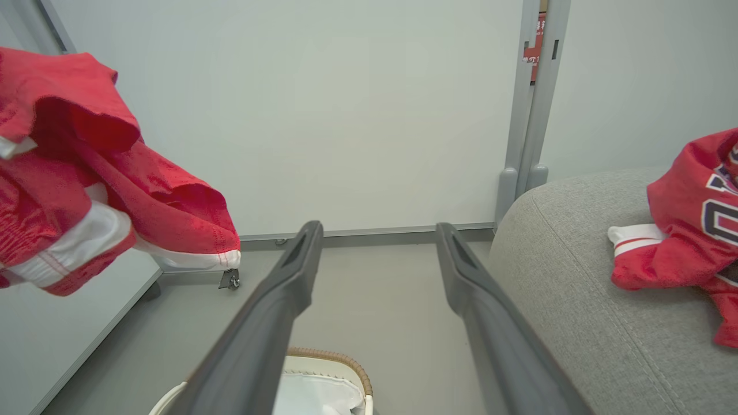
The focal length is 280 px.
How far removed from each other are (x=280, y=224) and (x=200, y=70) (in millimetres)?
425

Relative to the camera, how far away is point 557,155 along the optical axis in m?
0.647

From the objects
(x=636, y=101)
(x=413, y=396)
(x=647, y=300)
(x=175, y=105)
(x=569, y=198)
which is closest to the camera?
(x=647, y=300)

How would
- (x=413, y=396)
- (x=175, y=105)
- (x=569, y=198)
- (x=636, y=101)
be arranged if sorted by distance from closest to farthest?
(x=569, y=198) < (x=413, y=396) < (x=636, y=101) < (x=175, y=105)

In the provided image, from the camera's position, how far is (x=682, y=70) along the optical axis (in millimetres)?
522

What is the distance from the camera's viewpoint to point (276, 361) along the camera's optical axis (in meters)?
0.070

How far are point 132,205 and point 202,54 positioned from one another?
556 mm

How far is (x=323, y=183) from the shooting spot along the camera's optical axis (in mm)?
735

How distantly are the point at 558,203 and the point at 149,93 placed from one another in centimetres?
84.7

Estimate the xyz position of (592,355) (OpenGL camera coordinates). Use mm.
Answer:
(194, -130, -237)

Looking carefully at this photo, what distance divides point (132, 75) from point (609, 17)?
985 millimetres

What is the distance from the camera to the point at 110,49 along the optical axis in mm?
595

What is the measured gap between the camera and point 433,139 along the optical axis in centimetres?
64.8

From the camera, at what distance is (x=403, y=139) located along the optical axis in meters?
0.654

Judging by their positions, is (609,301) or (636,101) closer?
(609,301)

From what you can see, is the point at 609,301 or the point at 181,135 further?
the point at 181,135

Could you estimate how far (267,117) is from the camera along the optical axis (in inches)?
25.75

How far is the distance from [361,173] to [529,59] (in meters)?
0.427

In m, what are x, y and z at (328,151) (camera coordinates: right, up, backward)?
(-0.095, 0.131, -0.687)

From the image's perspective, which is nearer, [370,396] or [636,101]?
[370,396]

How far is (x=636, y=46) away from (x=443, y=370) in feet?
2.348

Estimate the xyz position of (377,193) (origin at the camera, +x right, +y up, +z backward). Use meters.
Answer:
(0.026, 0.030, -0.737)

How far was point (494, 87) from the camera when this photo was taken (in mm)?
581
